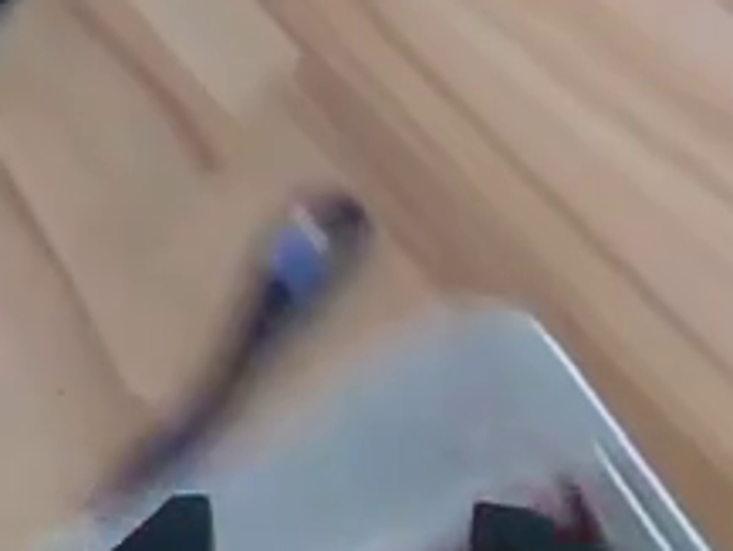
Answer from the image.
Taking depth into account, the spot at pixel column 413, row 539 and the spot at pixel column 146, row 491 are 4.0 inches apart.
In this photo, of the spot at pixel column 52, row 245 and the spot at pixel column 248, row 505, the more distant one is the spot at pixel column 52, row 245.
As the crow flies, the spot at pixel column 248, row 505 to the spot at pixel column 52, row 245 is 8.1 inches.
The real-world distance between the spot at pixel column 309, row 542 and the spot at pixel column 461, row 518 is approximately 1.8 inches.
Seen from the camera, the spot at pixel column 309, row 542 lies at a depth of 12.7 inches.
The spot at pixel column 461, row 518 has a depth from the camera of 13.1 inches.
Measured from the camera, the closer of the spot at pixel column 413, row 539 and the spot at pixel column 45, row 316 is the spot at pixel column 413, row 539.
